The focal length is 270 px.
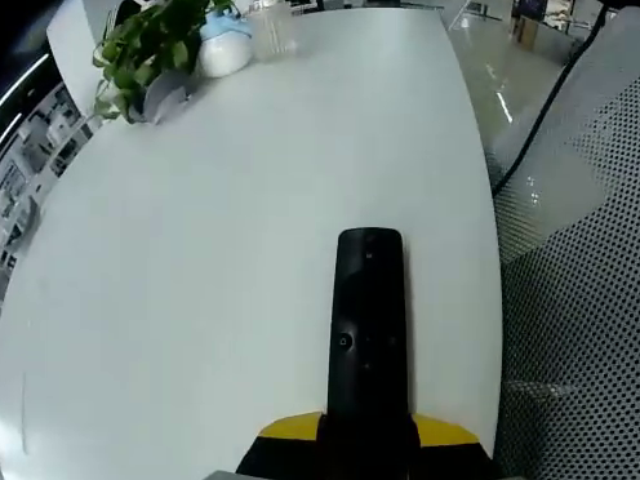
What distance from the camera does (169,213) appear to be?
24.0cm

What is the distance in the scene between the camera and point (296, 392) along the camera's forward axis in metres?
0.128

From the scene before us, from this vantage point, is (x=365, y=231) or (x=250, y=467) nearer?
(x=250, y=467)

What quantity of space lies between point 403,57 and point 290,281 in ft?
1.397

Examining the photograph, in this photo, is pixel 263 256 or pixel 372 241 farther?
pixel 263 256

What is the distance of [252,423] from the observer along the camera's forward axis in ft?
0.402

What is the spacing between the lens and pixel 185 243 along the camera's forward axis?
0.691ft

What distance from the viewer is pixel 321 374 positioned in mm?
132

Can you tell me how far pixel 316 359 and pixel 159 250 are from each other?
6.80 inches

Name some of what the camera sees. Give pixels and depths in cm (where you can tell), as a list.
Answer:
- white tabletop [201,232]: 21.2 cm
- white bottle [225,45]
- black remote control [367,355]: 10.4 cm

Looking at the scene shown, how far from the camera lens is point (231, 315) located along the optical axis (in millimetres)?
164

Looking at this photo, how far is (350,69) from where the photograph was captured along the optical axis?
0.360 metres

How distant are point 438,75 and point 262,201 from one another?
1.016ft

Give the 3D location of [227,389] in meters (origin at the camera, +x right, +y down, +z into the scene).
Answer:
(-0.058, 0.084, 0.137)

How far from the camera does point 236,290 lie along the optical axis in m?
0.173

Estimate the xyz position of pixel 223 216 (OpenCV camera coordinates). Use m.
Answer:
(-0.080, -0.021, 0.216)

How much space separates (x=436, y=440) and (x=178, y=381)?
15.7 centimetres
